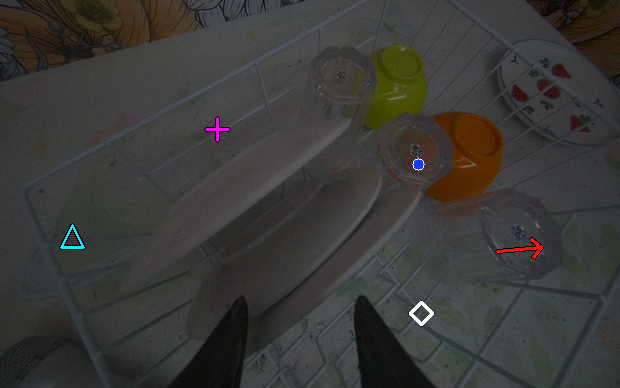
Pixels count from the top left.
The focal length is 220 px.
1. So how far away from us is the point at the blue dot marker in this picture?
Approx. 19 cm.
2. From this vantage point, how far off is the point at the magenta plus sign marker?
Approx. 31 cm.
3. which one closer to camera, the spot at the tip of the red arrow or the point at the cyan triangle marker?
The spot at the tip of the red arrow.
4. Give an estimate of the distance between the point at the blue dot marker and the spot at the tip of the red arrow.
Approx. 11 cm.
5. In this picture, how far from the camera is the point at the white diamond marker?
Approx. 25 cm.
